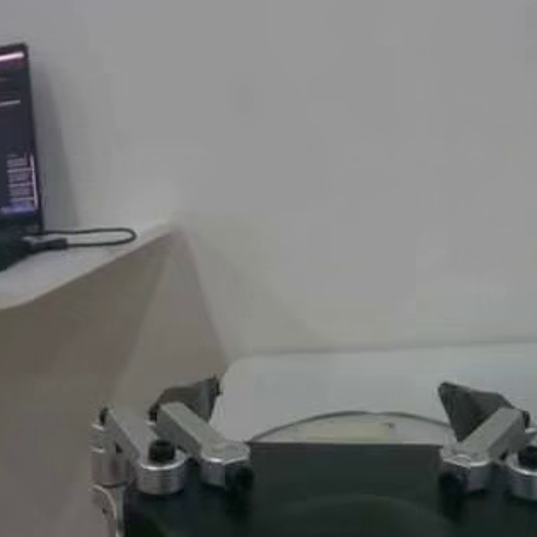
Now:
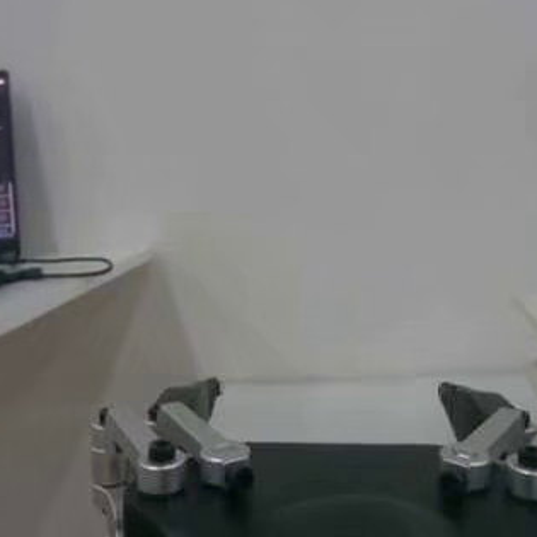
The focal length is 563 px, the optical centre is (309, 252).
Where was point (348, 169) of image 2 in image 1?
[369, 136]
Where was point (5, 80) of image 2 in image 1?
[25, 54]
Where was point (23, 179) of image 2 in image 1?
[44, 153]
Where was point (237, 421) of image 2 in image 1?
[258, 394]
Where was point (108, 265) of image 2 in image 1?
[131, 234]
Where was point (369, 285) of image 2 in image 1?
[390, 253]
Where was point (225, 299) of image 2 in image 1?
[247, 269]
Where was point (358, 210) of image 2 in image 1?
[379, 177]
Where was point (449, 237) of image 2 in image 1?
[471, 203]
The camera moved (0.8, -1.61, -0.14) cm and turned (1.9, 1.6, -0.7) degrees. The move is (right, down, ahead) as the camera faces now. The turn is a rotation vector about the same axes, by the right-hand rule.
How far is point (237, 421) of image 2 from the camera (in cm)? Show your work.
In image 1: (258, 394)
Lens distortion: small
Without the rotation = (258, 394) rotated by (-1.9, -1.6, 0.7) degrees = (240, 414)
Disparity in y = 414 - 421 = -7 px, too small to triangulate
Estimated depth ~ 68.3 cm
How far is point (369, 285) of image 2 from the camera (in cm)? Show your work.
In image 1: (390, 253)
Lens distortion: small
Without the rotation = (390, 253) rotated by (-1.9, -1.6, 0.7) degrees = (374, 273)
Disparity in y = 273 - 285 = -12 px
Pixels from centre = 273 - 252 = 21 px
Depth = (focal length * move down - pixels from centre * move ahead) / disparity = (563 * (-1.61) - 21 * (-0.14)) / (-12) = (-906.43 - (-2.94)) / (-12) = -903.49 / (-12) = 75.3 cm
